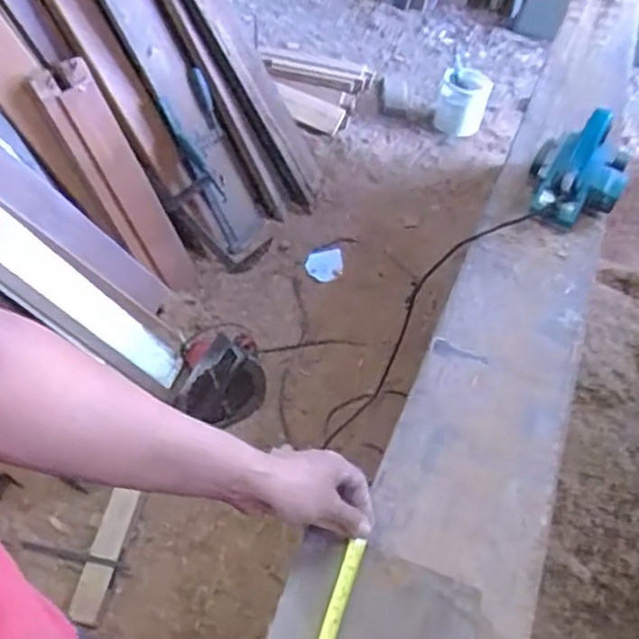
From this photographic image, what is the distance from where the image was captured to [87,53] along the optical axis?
5.123 ft

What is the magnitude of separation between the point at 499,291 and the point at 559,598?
55.9 cm

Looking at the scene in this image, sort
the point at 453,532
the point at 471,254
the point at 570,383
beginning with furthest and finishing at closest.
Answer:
the point at 471,254, the point at 570,383, the point at 453,532

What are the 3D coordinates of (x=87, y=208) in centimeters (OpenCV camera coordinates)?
(-59.4, -28.5, 162.5)

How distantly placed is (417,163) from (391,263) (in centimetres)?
51.8

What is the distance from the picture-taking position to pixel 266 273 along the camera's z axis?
1.852m

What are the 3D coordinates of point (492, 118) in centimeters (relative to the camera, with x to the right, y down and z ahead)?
(67.4, -78.3, 247.9)

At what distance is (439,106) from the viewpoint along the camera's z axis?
2.470 metres

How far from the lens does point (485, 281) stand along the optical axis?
984mm

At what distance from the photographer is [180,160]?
1.730 m

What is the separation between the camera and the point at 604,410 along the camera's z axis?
1.243 metres

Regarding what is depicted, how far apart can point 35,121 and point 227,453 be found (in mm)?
1292

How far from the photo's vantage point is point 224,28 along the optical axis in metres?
1.703

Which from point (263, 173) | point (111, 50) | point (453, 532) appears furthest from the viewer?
point (263, 173)

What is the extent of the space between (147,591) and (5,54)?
123.8 centimetres

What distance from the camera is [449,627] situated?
23.42 inches

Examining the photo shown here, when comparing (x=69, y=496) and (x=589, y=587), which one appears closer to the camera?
(x=589, y=587)

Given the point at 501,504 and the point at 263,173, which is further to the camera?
the point at 263,173

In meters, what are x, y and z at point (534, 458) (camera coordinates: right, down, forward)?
(0.262, 0.168, 0.773)

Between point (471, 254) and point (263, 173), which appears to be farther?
point (263, 173)

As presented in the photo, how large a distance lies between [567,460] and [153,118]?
1296 mm

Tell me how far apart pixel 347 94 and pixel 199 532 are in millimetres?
1690

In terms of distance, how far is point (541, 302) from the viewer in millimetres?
953
